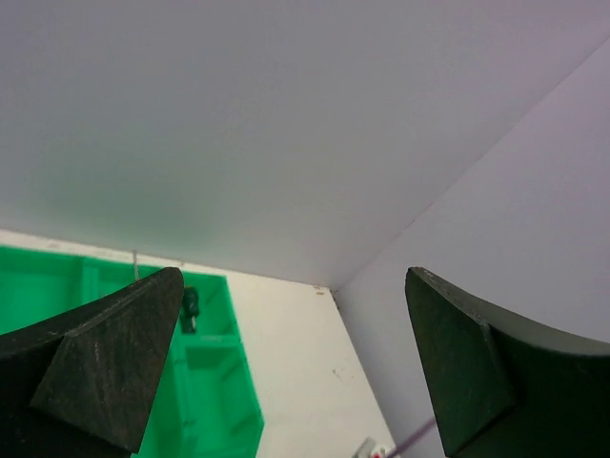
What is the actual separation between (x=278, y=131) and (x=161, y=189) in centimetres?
22.7

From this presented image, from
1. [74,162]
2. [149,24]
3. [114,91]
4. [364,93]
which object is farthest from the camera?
[364,93]

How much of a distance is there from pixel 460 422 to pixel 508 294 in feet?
2.50

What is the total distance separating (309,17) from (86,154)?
1.258ft

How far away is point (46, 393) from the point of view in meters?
0.07

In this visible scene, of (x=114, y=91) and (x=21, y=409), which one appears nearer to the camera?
(x=21, y=409)

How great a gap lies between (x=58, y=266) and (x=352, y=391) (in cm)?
62.6

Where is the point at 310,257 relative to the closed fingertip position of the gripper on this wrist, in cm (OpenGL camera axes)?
(1.3, -4.1, -78.8)

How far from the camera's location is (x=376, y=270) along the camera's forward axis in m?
1.01

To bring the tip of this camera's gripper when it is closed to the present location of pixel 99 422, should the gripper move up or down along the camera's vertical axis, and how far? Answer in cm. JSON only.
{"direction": "down", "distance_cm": 3.1}

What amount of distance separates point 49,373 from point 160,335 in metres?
0.05

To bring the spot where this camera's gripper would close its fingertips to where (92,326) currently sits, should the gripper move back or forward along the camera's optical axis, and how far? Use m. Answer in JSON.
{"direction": "back", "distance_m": 0.061}

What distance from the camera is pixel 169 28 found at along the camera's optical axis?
18.61 inches

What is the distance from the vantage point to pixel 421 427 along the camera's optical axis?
0.82 meters

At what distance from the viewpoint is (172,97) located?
53.8cm

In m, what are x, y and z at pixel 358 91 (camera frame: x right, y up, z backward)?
(0.088, 0.245, -0.637)

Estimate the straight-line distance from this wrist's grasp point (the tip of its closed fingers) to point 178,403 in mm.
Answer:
439

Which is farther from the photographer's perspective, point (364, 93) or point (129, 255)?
point (129, 255)

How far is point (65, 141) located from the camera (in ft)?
1.74

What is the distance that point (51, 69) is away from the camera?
1.510 ft

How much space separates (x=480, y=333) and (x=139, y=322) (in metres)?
0.10

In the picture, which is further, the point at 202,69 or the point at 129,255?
the point at 129,255

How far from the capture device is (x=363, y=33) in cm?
56.5

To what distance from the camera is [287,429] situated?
2.167ft

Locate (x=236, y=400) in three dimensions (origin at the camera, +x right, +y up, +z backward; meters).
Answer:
(-0.114, -0.267, -0.596)

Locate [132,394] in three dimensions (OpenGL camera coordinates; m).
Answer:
(-0.052, -0.047, -0.108)

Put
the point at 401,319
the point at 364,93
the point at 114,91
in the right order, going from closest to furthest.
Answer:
the point at 114,91 < the point at 364,93 < the point at 401,319
